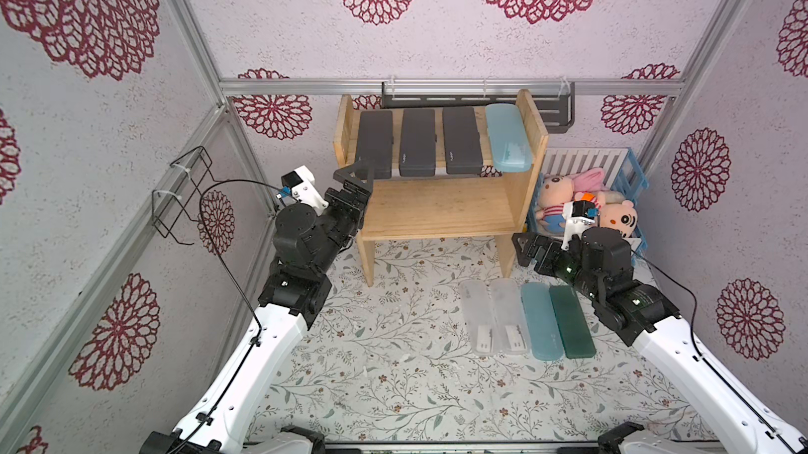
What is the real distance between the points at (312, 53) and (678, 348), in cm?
95.0
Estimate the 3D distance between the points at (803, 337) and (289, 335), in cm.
89.7
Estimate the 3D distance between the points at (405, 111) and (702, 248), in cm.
80.5
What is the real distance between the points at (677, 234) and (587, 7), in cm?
63.7
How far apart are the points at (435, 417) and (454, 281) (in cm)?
36.5
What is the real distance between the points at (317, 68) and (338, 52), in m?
0.07
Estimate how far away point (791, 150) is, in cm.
70.2
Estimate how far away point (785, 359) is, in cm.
71.3
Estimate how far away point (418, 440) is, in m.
0.80
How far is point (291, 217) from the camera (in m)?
0.51
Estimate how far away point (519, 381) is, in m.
0.88
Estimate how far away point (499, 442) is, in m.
0.79
